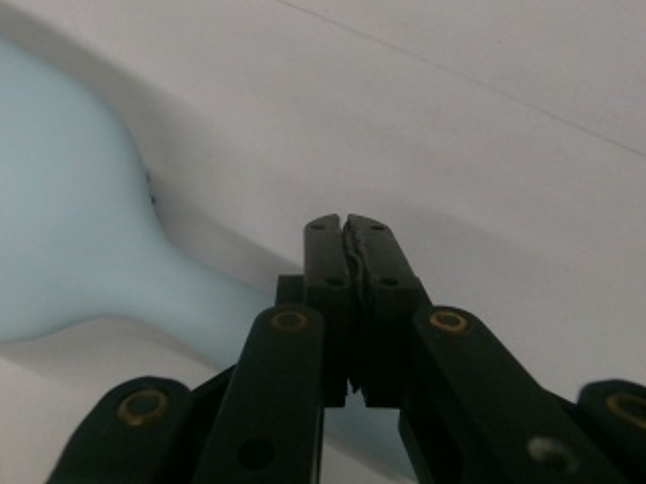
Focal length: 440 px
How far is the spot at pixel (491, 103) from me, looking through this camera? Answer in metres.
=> 0.141 metres
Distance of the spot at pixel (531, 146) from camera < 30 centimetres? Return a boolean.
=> true
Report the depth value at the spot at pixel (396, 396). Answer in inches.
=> 3.2 inches
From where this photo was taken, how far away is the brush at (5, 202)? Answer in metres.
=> 0.097 metres
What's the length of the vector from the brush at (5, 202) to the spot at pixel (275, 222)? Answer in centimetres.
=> 7.1 centimetres
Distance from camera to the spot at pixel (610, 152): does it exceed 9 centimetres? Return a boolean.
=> true
